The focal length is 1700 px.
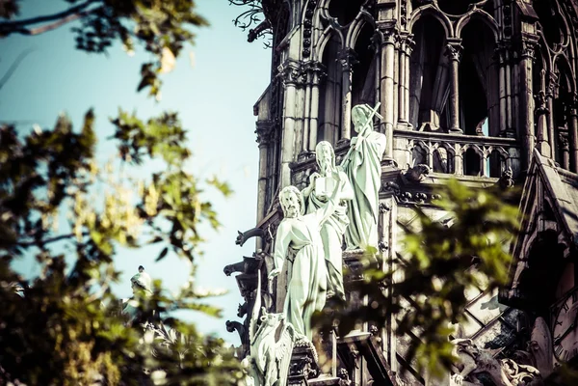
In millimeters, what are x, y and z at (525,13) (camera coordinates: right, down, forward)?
(5050, -3816, 36281)

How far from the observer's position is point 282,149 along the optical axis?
3588cm

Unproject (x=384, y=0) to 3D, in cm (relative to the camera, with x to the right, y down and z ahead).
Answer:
(204, -410, 3622)

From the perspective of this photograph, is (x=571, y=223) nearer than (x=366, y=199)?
Yes

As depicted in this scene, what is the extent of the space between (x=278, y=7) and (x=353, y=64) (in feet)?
12.9

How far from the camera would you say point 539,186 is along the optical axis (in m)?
26.4

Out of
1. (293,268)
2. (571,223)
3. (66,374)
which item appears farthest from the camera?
(293,268)

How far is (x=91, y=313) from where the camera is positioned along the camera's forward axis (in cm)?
1272

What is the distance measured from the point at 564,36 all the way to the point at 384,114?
232 inches

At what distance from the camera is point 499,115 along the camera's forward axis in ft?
118

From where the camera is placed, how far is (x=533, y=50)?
36.3 m

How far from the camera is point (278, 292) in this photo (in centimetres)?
3306

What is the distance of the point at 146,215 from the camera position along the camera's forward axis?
13.2 meters

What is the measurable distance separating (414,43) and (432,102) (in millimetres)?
2095

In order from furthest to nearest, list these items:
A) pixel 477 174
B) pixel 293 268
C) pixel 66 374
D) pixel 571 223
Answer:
pixel 477 174 > pixel 293 268 > pixel 571 223 > pixel 66 374

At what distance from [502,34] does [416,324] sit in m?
23.7

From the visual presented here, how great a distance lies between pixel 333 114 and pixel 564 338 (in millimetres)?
13218

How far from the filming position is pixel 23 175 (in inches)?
487

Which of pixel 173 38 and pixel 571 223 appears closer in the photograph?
pixel 173 38

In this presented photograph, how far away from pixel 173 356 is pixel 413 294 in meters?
2.01

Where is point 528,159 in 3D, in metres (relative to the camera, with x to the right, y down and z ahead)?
(4.84, -0.67, 34.38)

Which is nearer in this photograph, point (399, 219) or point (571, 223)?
point (571, 223)

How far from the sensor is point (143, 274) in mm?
32094
